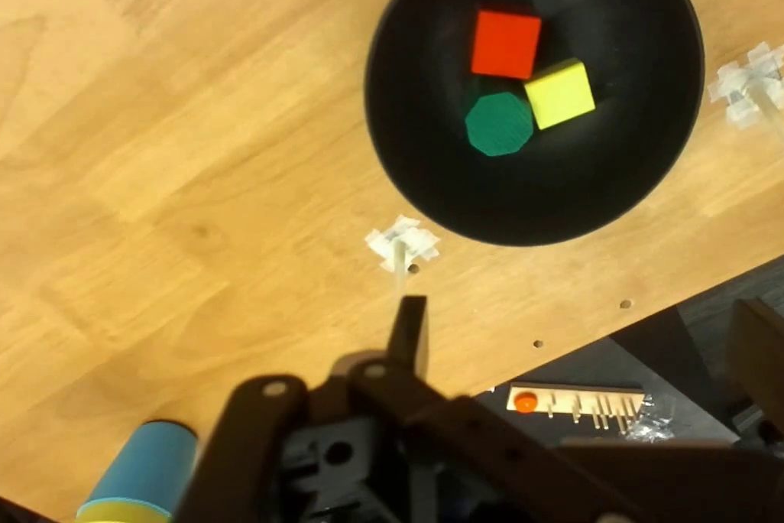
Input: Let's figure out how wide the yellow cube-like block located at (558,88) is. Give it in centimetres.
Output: 3.4 centimetres.
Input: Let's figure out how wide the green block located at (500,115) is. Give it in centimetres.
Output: 3.7 centimetres.
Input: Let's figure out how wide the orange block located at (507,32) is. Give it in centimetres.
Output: 3.3 centimetres.
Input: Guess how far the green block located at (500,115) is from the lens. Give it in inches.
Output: 12.3 inches.
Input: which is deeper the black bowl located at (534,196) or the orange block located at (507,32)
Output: The black bowl.
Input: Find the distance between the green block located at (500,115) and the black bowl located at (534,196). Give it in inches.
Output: 2.5 inches.
